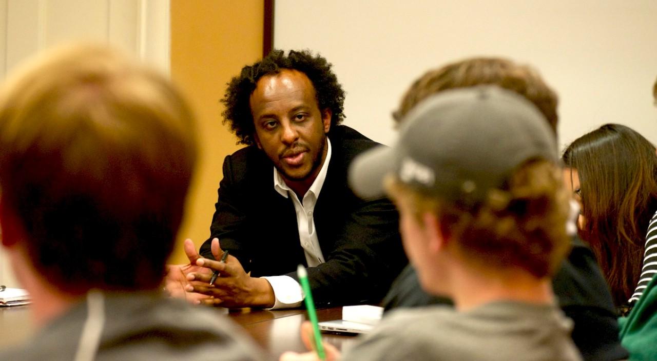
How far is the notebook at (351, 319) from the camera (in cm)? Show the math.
Edge pixels: (319, 322), (378, 322)
True size ≈ 10.2 cm
Size in the image = 378 - 319 = 59 px
Focal length ≈ 2160 px
Distance from the camera = focal length · true size / size in the image = 2160 · 10.2 / 59 = 373.4 cm
